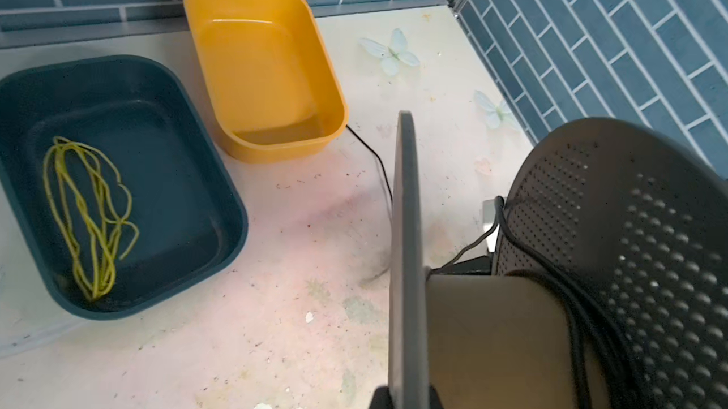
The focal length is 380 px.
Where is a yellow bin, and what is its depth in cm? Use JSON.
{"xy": [271, 81], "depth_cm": 54.9}
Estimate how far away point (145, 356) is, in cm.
37.2
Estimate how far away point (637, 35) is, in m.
0.64
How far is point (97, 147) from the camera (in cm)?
41.8
